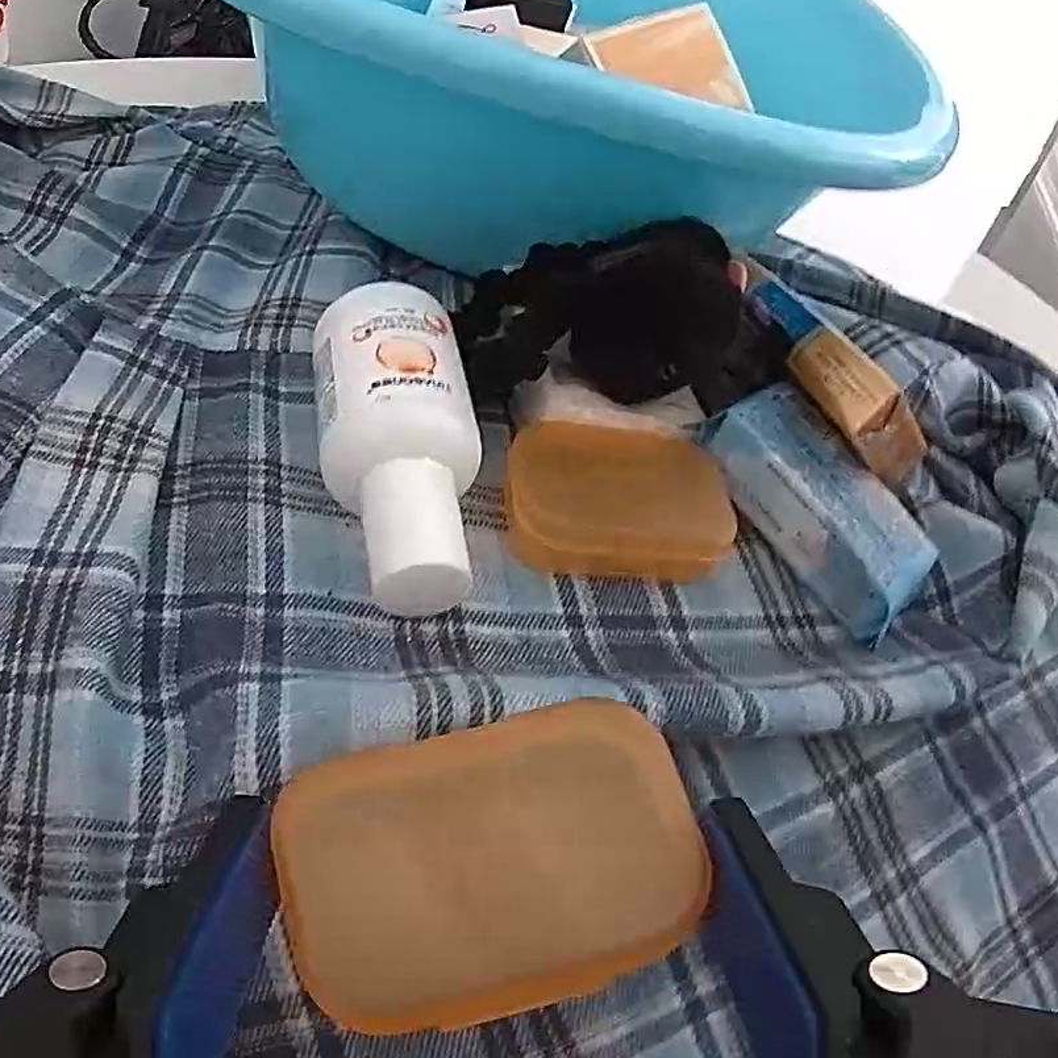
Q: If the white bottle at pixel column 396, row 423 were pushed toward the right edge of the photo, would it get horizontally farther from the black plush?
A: no
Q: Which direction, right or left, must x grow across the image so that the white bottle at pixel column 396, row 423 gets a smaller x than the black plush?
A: right
